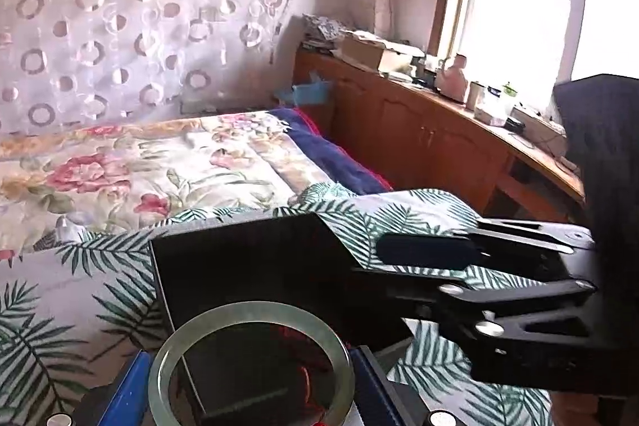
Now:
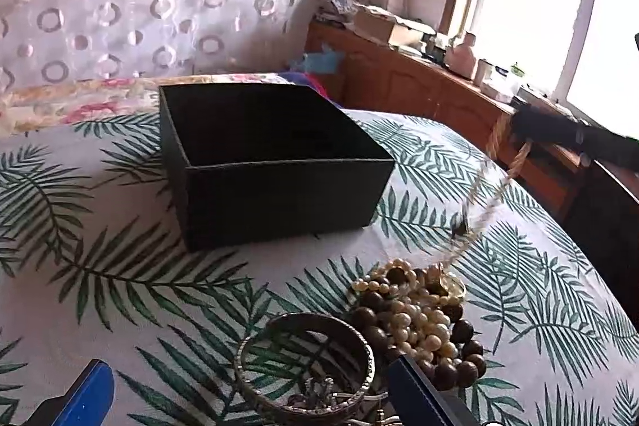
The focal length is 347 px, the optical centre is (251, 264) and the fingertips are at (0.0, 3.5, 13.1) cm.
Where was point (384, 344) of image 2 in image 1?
out of view
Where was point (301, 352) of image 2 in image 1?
out of view
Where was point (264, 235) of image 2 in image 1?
[278, 422]
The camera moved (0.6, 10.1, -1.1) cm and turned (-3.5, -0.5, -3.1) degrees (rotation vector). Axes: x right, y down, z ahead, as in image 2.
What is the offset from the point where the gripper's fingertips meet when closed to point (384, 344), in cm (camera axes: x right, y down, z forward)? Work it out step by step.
Same point in image 1: out of view, so can't triangulate
Estimated depth ≈ 15.2 cm
Right of the camera ≈ 6.3 cm
Down from the camera ≈ 3.8 cm
Offset = (right, down, depth) − fingertips = (6.3, 3.8, 15.2) − (0.0, 3.5, 13.1) = (6.3, 0.3, 2.1) cm
If I closed now, would that point be between the fingertips? no
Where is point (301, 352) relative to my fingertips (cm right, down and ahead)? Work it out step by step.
Same point in image 1: out of view, so can't triangulate
Estimated depth ≈ 16.2 cm
Right of the camera ≈ 2.4 cm
Down from the camera ≈ 4.3 cm
Offset = (right, down, depth) − fingertips = (2.4, 4.3, 16.2) − (0.0, 3.5, 13.1) = (2.4, 0.8, 3.1) cm
If I closed now, would that point be between the fingertips? no
